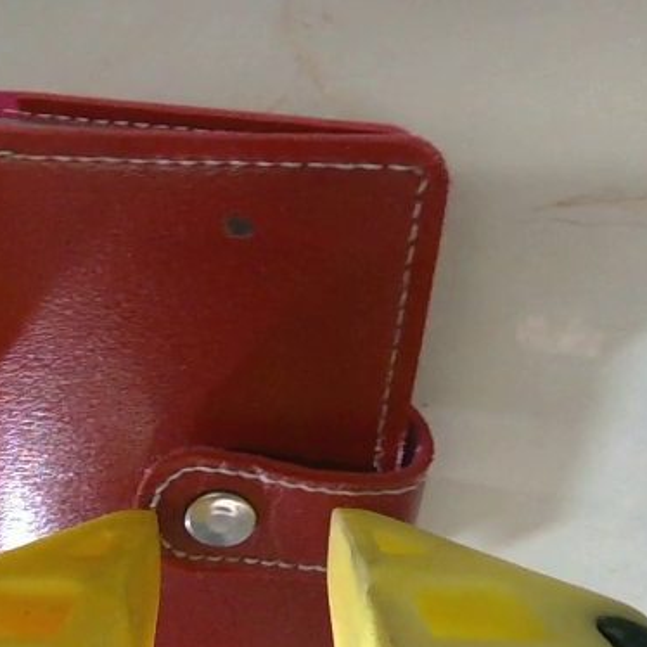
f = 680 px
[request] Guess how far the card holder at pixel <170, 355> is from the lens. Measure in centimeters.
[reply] 8.9 centimeters
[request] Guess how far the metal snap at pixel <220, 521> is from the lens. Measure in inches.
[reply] 3.7 inches
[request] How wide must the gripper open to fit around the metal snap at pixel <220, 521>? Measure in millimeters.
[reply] 10 millimeters
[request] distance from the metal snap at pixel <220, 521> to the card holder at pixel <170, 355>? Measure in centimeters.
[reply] 2.5 centimeters
